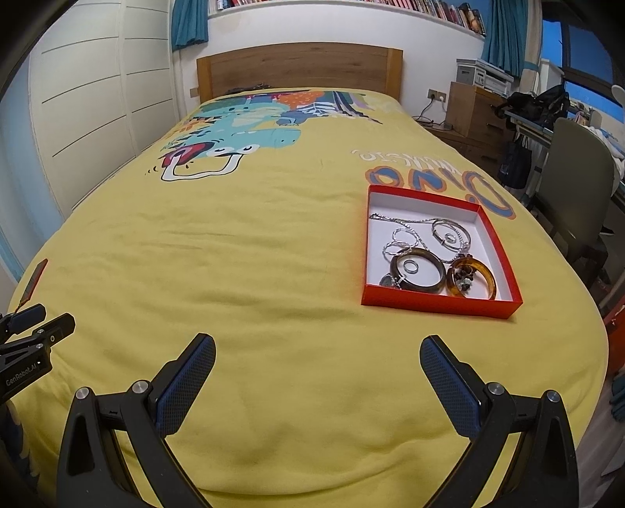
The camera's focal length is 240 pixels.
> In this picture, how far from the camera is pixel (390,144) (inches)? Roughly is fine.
26 inches
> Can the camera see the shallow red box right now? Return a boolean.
True
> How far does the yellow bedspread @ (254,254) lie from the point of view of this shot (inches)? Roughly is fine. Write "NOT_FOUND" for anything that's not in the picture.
12 inches
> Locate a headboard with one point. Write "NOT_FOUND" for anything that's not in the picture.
(301,68)
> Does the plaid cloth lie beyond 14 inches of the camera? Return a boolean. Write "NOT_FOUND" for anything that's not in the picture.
NOT_FOUND
